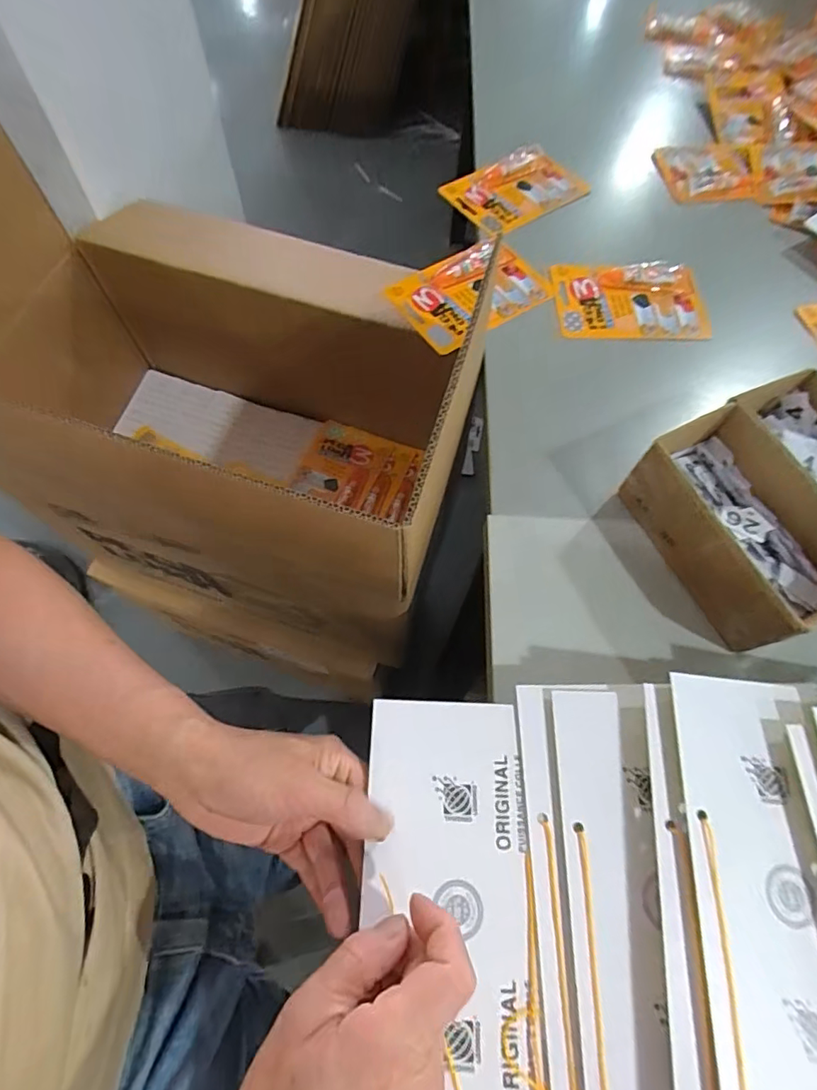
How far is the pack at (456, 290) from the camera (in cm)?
54.1
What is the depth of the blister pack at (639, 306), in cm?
54.5
